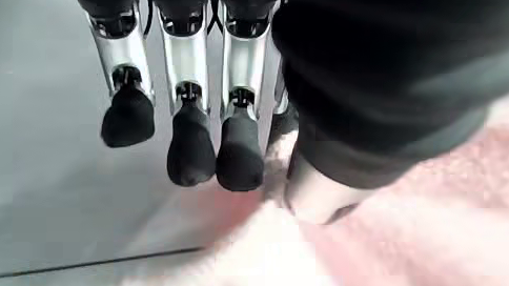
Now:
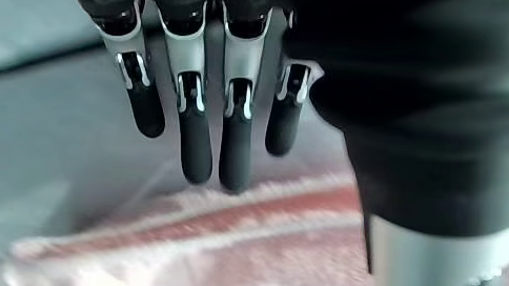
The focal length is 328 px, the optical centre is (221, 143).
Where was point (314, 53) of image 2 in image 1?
on the gripper
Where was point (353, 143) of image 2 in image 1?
on the gripper
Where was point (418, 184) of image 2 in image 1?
on the gripper
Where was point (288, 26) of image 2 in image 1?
on the gripper
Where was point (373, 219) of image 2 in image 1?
on the gripper
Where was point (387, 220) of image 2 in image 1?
on the gripper
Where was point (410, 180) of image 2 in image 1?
on the gripper
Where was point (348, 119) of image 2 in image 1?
on the gripper
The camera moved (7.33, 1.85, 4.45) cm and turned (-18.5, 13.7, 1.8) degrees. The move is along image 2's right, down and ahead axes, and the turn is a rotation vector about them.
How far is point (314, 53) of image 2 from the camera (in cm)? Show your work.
In image 1: it moves with the camera, so can't triangulate
Estimated depth ≈ 6.5 cm
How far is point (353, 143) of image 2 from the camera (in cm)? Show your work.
In image 1: it moves with the camera, so can't triangulate
Estimated depth ≈ 6.8 cm
